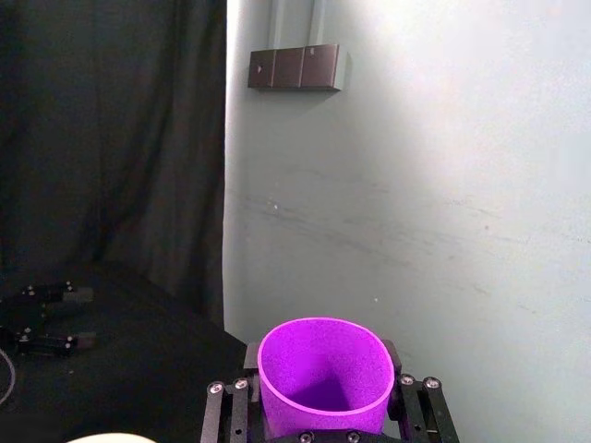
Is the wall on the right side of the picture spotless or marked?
The wall is marked with scuffs and scratches.
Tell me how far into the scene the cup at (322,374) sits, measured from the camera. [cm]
15.9cm
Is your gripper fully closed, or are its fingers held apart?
Your gripper's fingers are held apart, around a purple object.
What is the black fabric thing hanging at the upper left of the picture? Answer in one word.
Curtain
